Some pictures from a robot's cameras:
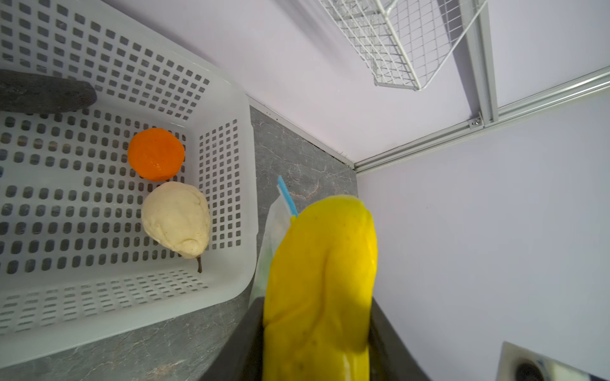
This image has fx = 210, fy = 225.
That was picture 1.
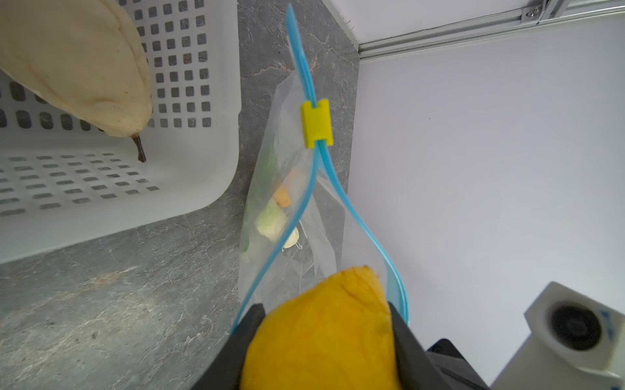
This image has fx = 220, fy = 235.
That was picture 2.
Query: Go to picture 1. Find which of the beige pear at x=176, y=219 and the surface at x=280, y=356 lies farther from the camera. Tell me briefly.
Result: The beige pear at x=176, y=219.
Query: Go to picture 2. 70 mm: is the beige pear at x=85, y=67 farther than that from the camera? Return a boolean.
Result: true
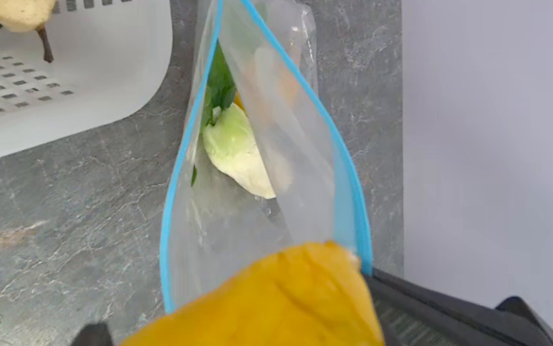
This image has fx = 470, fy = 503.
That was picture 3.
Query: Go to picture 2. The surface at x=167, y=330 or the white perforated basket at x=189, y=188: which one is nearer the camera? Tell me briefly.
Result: The white perforated basket at x=189, y=188.
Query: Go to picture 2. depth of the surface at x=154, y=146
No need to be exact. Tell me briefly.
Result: 174 mm.
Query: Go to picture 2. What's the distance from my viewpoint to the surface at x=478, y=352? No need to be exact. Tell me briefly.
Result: Approximately 553 mm.
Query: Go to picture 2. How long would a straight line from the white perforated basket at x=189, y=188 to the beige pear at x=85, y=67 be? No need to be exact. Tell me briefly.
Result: Straight line: 78 mm.
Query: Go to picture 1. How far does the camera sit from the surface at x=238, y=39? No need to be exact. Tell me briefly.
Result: Looks like 365 mm.
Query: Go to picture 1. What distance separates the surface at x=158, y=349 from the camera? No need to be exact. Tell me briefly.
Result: 251 mm.
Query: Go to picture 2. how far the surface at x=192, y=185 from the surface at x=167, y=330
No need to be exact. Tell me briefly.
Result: That's roughly 193 mm.
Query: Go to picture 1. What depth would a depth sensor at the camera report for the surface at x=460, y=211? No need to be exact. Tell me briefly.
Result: 582 mm from the camera.
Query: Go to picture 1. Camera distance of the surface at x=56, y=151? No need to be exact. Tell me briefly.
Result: I'd estimate 223 mm.
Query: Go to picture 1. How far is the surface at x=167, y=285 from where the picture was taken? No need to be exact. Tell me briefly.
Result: 219 mm from the camera.
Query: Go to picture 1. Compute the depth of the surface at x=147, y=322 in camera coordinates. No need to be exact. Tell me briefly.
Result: Somewhere near 170 mm.
